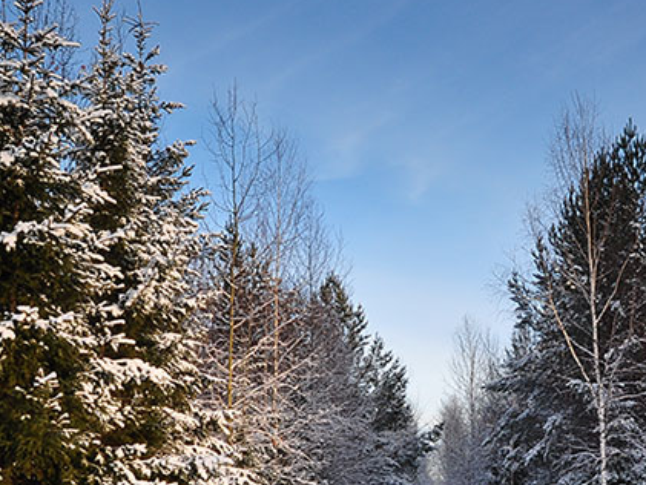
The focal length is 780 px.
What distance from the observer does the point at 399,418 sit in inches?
1881

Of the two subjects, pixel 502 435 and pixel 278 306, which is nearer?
pixel 278 306

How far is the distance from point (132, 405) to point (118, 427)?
0.55 meters

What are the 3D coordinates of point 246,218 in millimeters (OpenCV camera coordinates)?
(-1808, -529, 21834)

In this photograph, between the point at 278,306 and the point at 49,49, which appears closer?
the point at 49,49

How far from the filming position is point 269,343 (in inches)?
838

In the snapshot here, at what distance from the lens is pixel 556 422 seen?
24.2 m

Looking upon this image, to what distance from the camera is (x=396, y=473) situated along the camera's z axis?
41314mm

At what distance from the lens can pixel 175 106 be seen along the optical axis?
18.3 meters

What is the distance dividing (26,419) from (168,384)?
8.51 feet

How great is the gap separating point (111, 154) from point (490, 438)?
25.1m

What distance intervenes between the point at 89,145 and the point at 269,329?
10.9 m

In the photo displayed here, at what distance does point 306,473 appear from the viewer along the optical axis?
23541mm

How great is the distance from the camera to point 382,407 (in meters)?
45.4

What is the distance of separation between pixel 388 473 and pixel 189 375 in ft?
85.3

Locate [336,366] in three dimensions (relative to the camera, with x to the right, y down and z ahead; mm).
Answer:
(674, 5024, 31891)

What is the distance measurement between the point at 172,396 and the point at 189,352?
4.63 ft

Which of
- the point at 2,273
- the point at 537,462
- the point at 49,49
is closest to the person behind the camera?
the point at 2,273

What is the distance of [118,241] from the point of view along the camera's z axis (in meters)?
13.7

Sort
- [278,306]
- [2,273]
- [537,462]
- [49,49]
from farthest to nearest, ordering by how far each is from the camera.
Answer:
[537,462] > [278,306] > [49,49] > [2,273]

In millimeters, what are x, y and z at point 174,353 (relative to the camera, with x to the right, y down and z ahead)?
(-2330, 1905, 13817)

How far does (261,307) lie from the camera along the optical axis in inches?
878
